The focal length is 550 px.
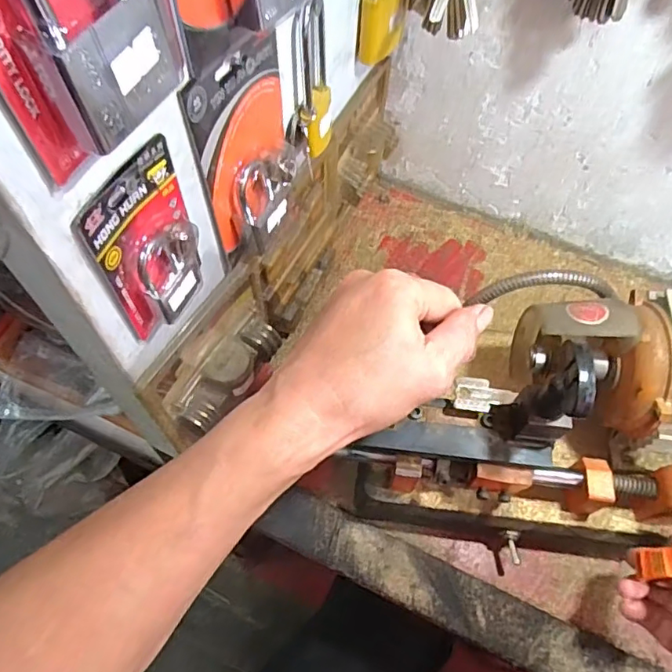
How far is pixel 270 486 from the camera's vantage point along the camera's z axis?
0.838ft

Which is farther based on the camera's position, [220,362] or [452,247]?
[452,247]

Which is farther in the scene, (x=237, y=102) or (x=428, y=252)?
(x=428, y=252)

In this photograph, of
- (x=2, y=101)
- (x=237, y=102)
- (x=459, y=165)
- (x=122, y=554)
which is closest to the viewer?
(x=2, y=101)

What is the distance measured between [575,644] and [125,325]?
1.241ft

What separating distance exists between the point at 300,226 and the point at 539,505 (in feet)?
0.933

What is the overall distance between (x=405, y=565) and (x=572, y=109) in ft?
1.338

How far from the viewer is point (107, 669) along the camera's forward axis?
233mm

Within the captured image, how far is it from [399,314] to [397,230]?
35.2 centimetres

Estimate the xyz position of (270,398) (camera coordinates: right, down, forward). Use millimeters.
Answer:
(-32, 31, 268)

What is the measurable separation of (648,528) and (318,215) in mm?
354

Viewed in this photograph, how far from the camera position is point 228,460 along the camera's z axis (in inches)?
9.87

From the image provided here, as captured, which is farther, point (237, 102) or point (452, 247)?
point (452, 247)

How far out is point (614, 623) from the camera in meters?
0.410

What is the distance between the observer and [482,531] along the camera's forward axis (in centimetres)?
43.5

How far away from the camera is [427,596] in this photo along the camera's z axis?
407 millimetres

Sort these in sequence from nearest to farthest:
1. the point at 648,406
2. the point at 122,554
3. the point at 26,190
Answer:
the point at 26,190 < the point at 122,554 < the point at 648,406

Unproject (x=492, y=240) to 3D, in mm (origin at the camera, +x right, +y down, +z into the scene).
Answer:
(173, -105, 599)

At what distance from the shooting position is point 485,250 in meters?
0.593

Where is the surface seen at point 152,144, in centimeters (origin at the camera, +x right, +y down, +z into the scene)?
(-8.1, -8.5, 24.2)

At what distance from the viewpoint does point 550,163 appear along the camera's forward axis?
52.7 centimetres

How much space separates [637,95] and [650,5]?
70 millimetres

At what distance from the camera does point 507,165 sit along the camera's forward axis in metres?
0.551
